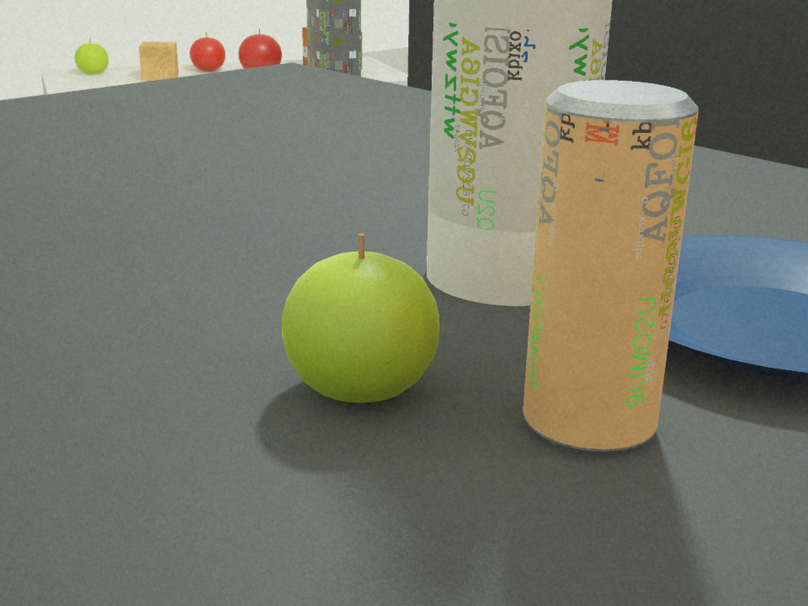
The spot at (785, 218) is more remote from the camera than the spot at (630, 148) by 33.4 cm.
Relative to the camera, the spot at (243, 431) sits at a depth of 40.1 cm.
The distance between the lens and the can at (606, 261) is 35.6 cm.
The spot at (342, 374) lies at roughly 39.6 cm from the camera.
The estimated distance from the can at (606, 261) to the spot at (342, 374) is 11.1 cm.
